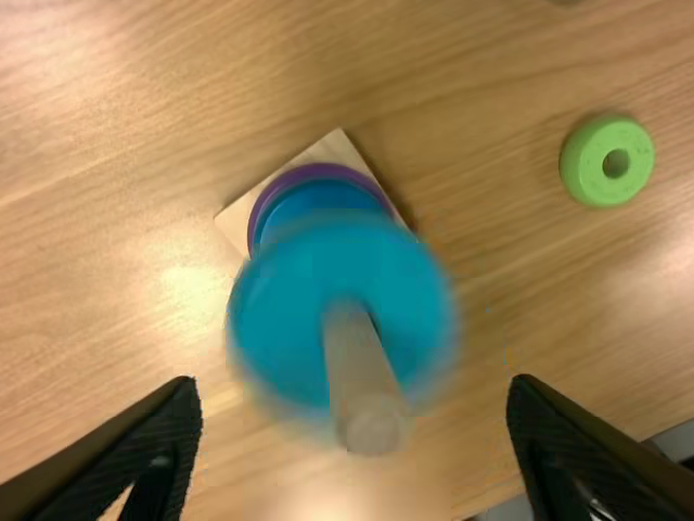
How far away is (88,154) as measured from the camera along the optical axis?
22.6 centimetres

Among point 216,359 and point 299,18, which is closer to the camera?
point 299,18

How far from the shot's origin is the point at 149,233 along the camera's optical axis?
24.2 cm

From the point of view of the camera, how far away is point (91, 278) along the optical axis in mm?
244

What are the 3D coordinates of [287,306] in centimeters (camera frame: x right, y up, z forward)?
(-1.8, -1.4, 12.3)

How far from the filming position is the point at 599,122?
0.802 feet

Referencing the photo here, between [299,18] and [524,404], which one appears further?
[299,18]

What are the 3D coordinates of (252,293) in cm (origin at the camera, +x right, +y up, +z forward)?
(-2.8, -1.0, 12.1)

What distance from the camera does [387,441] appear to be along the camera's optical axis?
0.080 metres

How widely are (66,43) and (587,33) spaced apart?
0.927ft

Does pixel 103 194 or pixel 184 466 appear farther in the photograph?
pixel 103 194

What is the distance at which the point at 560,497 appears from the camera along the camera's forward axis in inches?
2.53

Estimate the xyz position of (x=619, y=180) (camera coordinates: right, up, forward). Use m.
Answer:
(0.159, 0.046, 0.249)

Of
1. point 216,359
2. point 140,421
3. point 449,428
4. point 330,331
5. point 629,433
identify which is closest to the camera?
point 140,421

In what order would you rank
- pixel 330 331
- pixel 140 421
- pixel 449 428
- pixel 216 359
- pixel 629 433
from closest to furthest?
pixel 140 421 < pixel 330 331 < pixel 216 359 < pixel 449 428 < pixel 629 433

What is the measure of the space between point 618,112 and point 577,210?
0.063 m

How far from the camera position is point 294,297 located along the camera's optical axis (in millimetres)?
123

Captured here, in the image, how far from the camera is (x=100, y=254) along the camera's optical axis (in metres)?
0.241

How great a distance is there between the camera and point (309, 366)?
126 millimetres

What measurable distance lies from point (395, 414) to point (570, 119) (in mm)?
245

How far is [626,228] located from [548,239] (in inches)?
2.22

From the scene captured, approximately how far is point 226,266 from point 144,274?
0.047 meters

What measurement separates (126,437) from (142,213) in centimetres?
20.1
